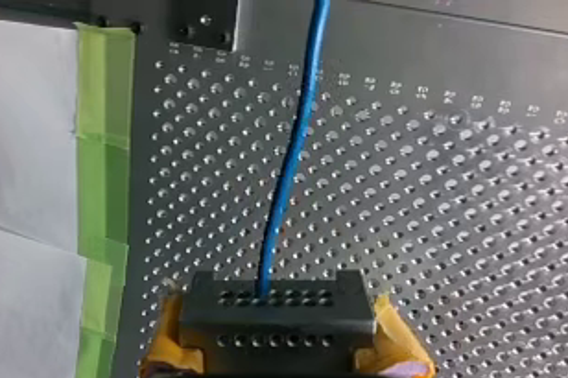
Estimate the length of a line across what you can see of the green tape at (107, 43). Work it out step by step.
Actual size ≈ 4.7 cm
Opposite edges: (79, 233), (126, 234)
Apparent size = √((126 − 79)² + (234 − 233)²) = 47 px
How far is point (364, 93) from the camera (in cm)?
43.0
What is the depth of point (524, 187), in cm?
43.0
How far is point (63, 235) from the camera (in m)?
0.542
